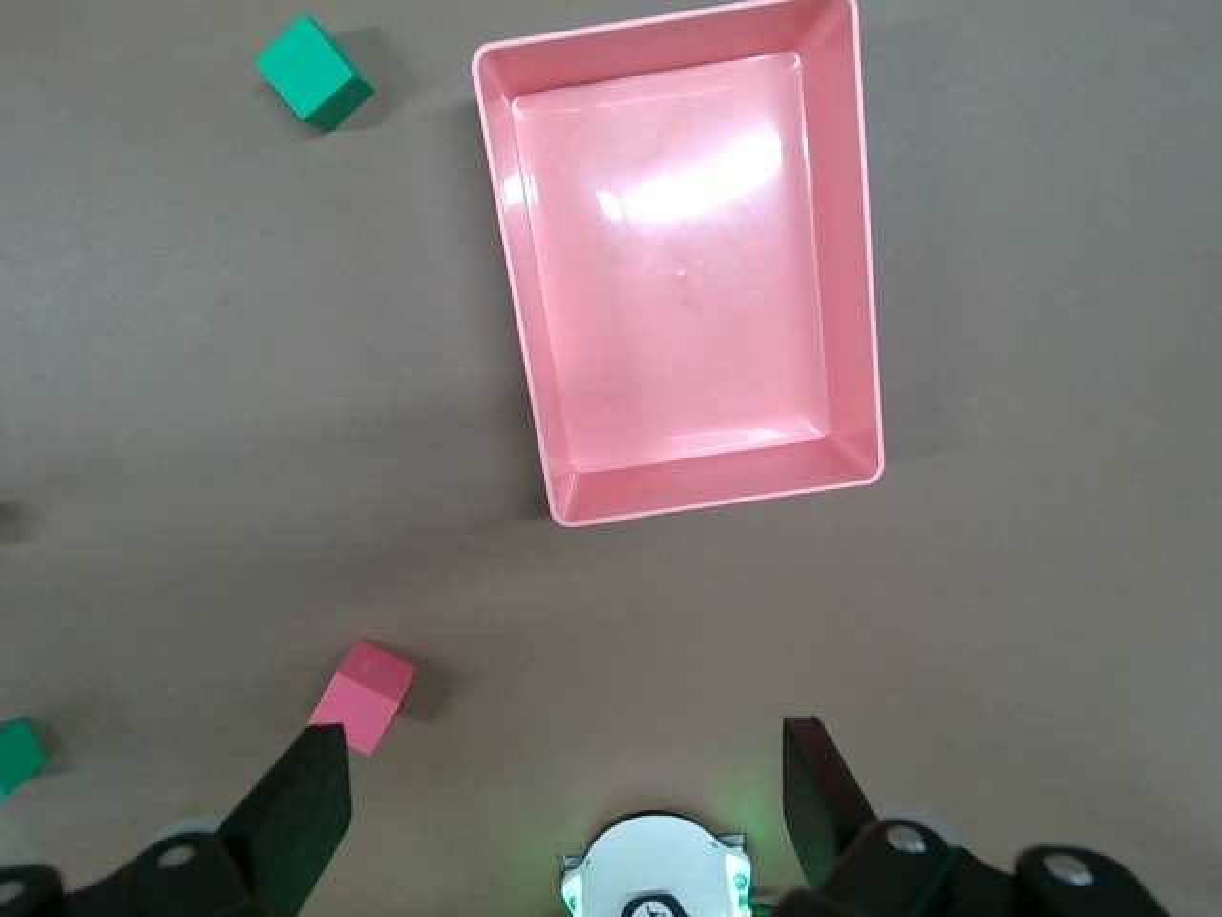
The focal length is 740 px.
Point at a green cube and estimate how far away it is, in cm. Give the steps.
Position in the image: (308, 67)
Endpoints: (285, 101), (342, 50)
Size in pixels = √((342 − 285)² + (101 − 50)²) = 76 px
Physical size ≈ 5.2 cm
Depth = focal length × physical size ÷ size in pixels = 740 × 5.2 ÷ 76 = 50.6 cm
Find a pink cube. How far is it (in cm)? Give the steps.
Position in the image: (363, 698)
Endpoints: (332, 678), (394, 712)
Size in pixels = √((394 − 332)² + (712 − 678)²) = 71 px
Physical size ≈ 5.9 cm
Depth = focal length × physical size ÷ size in pixels = 740 × 5.9 ÷ 71 = 61.5 cm
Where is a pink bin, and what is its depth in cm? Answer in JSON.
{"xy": [676, 157], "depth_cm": 55.8}
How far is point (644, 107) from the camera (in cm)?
54.8
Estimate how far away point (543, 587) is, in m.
0.655
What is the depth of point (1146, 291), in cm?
58.6
